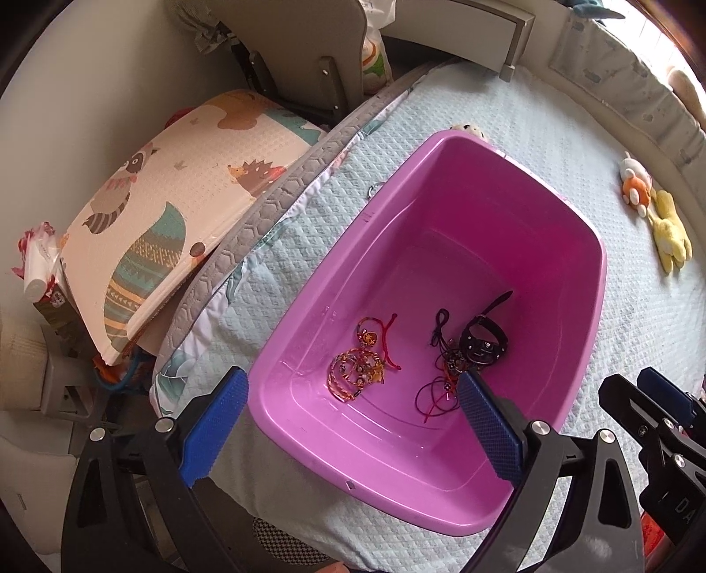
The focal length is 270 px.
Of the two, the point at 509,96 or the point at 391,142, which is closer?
the point at 391,142

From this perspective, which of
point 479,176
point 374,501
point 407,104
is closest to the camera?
point 374,501

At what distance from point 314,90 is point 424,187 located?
54.8 cm

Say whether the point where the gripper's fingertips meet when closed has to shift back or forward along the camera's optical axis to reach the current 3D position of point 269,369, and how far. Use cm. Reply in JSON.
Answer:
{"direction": "forward", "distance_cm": 5.9}

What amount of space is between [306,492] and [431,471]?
190mm

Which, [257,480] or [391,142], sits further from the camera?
[391,142]

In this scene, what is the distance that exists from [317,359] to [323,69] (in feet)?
2.111

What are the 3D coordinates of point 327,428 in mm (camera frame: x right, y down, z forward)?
(-24, 128, 236)

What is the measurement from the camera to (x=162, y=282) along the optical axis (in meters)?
0.386

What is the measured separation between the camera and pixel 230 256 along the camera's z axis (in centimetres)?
44.1

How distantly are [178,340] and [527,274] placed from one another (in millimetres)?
583

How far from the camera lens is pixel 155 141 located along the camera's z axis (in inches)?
18.11

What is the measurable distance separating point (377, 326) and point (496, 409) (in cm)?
30.5

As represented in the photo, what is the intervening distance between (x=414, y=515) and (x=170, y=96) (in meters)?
1.215

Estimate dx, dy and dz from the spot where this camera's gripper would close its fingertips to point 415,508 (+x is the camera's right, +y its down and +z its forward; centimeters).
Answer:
(4.9, 13.3, 2.8)

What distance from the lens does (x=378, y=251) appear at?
0.965 feet

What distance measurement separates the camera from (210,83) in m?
0.657

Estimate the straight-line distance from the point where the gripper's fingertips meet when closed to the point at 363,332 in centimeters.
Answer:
24.5

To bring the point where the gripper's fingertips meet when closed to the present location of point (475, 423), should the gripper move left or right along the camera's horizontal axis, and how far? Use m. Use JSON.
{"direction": "right", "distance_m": 0.047}

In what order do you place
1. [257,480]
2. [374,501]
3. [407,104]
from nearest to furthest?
[374,501]
[257,480]
[407,104]

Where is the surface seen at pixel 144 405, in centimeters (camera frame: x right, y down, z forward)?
(-91.3, 48.3, 85.3)

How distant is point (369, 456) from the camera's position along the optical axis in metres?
0.227

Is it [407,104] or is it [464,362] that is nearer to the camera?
[464,362]

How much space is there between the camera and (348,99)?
59.4cm

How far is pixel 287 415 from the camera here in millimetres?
203

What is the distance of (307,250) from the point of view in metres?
0.406

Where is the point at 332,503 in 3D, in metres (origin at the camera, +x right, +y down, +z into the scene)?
(-0.029, 0.305, 0.309)
